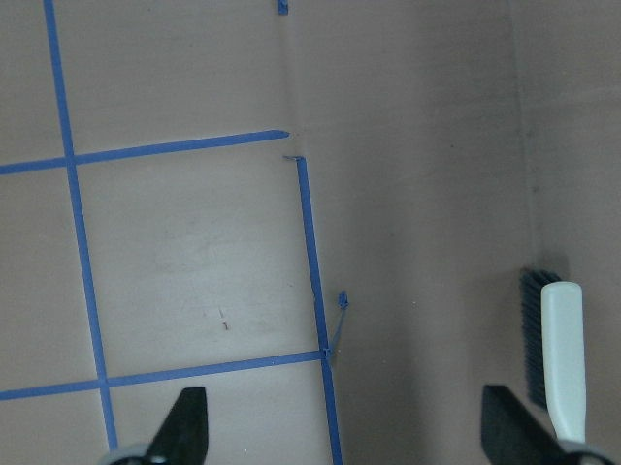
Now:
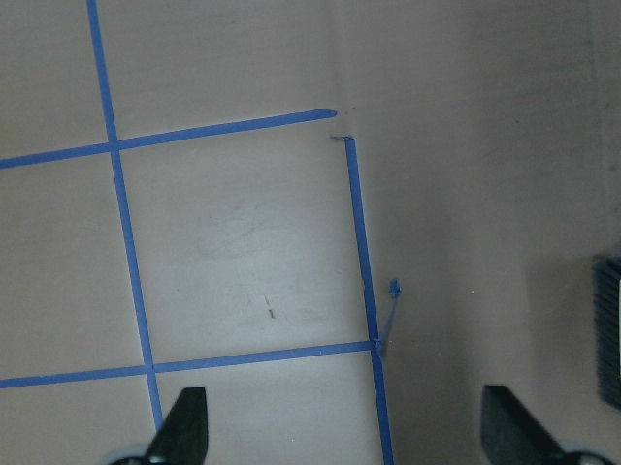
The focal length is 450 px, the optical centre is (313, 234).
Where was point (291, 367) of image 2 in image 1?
[244, 377]
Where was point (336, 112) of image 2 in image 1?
[288, 133]
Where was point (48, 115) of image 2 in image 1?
[3, 130]
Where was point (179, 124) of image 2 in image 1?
[137, 142]
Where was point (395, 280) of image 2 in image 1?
[343, 292]
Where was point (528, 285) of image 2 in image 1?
[464, 295]
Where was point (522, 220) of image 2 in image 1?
[458, 236]
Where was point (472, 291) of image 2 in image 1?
[414, 301]
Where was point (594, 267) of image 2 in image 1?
[521, 279]
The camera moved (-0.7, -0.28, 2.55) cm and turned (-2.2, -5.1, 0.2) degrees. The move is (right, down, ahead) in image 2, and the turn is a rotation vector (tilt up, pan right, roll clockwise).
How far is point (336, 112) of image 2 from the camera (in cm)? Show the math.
Same point in image 1: (288, 133)
Lens distortion: small
With the camera's turn undone = (288, 133) rotated by (2.2, 5.1, -0.2) degrees = (328, 115)
Shift in x = 328 − 336 = -8 px, too small to triangulate
Depth by eye ≈ 44.6 cm
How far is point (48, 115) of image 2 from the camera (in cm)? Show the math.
Same point in image 1: (3, 130)
Lens distortion: small
With the camera's turn undone = (3, 130) rotated by (2.2, 5.1, -0.2) degrees = (56, 119)
Shift in x = 56 − 48 = 8 px, too small to triangulate
Depth by eye ≈ 46.8 cm
